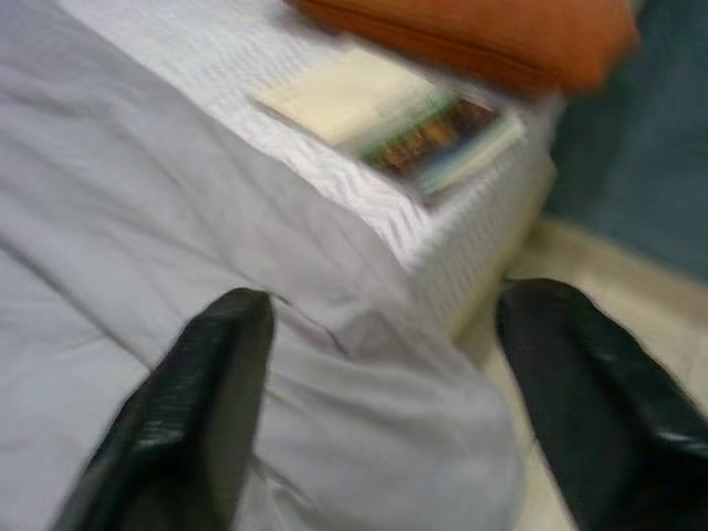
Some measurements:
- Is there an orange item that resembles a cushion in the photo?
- Yes, an orange item resembling a cushion is visible.
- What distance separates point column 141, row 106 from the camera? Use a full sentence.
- Point column 141, row 106 lies at roughly 44.3 centimetres from the camera.
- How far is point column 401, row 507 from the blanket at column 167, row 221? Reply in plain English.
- Straight-line distance, point column 401, row 507 to the blanket at column 167, row 221: 27.9 centimetres.
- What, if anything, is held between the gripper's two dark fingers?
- The gripper does not appear to be holding anything between its fingers.
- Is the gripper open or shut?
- Open
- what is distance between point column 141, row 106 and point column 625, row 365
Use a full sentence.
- Taking depth into account, point column 141, row 106 and point column 625, row 365 are 48.9 centimetres apart.
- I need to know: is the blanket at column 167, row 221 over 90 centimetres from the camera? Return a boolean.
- false
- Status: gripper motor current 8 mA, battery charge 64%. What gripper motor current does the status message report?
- The reported gripper motor current is 8 mA.
